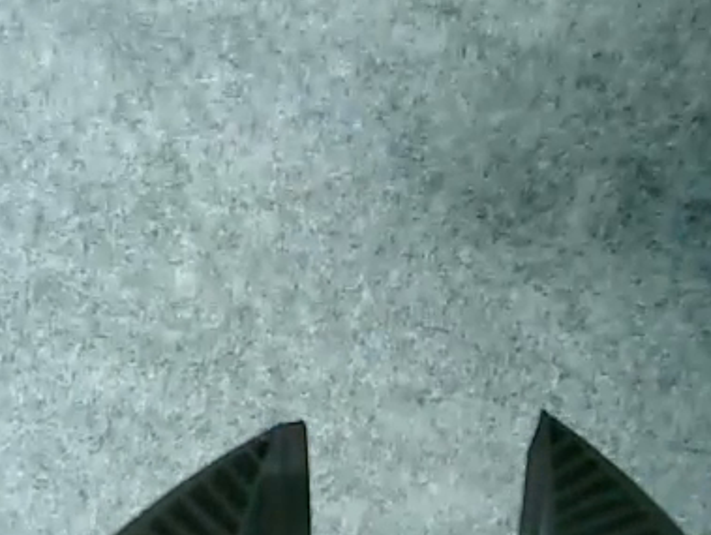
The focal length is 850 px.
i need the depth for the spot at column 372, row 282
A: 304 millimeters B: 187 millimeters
B
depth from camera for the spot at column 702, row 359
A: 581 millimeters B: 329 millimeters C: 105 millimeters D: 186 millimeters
D
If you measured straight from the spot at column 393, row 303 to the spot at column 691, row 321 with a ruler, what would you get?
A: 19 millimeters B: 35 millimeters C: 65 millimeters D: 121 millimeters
C
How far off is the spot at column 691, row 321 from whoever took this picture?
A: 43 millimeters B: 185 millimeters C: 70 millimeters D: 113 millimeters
B
